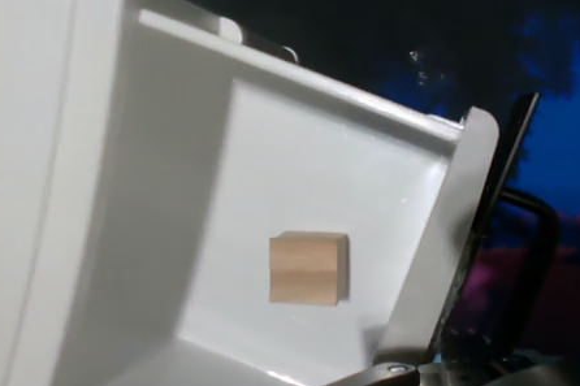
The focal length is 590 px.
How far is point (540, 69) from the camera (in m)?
0.356
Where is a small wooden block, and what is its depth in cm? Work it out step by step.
Position in the image: (310, 255)
Endpoints: (308, 303), (310, 233)
Apparent span = √((310 − 308)² + (303 − 233)²) = 70 px
Physical span ≈ 3.5 cm
Depth = focal length × physical span ÷ apparent span = 590 × 3.5 ÷ 70 = 29.5 cm
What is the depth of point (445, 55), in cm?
36.4
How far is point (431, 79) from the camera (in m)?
0.367
